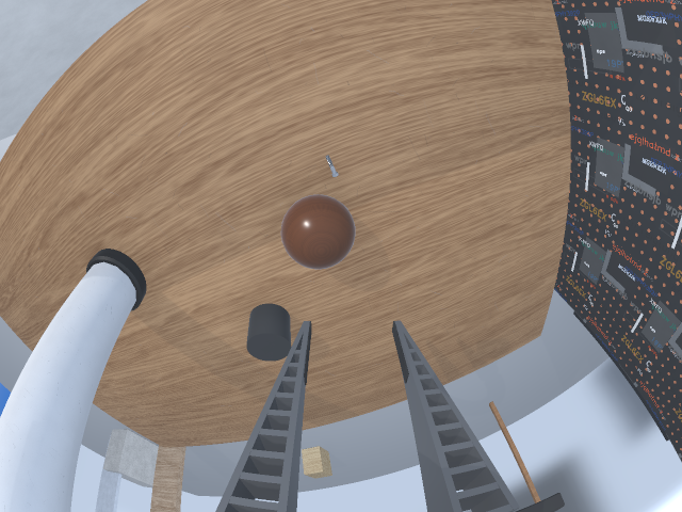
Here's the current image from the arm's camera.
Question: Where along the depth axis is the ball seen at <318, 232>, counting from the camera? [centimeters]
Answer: 22.9cm.

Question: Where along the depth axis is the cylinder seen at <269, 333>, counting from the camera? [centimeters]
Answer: 30.5cm.

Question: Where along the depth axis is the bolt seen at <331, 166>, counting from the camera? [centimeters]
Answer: 26.2cm.

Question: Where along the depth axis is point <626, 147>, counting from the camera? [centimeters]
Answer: 26.5cm.

